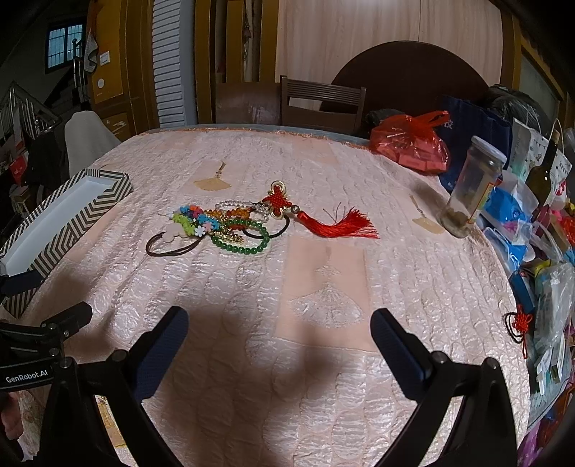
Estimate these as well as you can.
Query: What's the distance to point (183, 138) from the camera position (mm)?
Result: Estimated at 549 mm.
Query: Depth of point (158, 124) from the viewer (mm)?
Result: 1048 mm or so.
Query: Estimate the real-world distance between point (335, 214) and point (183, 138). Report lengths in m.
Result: approx 0.508 m
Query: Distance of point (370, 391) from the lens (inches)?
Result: About 5.8 in.
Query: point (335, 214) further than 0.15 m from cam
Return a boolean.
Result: True
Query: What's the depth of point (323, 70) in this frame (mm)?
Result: About 879 mm.
